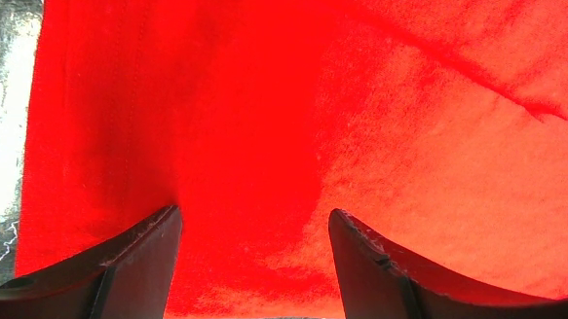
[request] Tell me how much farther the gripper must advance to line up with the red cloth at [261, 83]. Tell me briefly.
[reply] Roughly 36 mm.
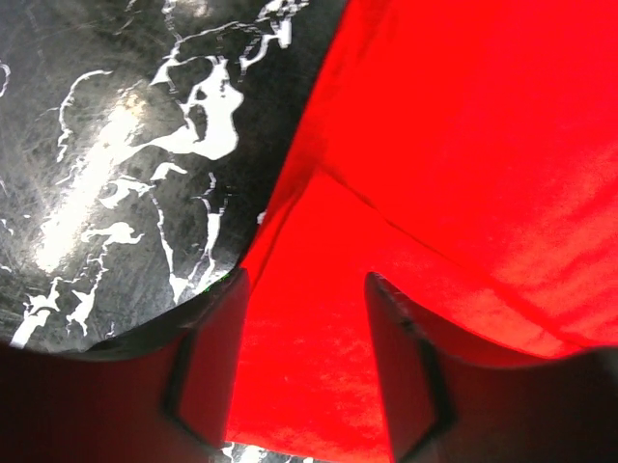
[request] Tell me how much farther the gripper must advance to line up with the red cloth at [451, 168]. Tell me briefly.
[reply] Roughly 64 mm.
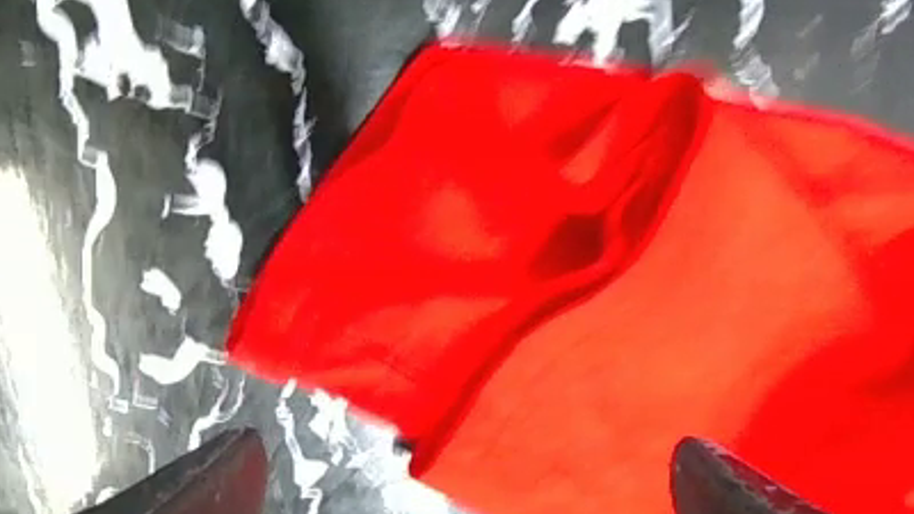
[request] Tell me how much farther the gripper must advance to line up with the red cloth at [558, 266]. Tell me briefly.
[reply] Roughly 96 mm.
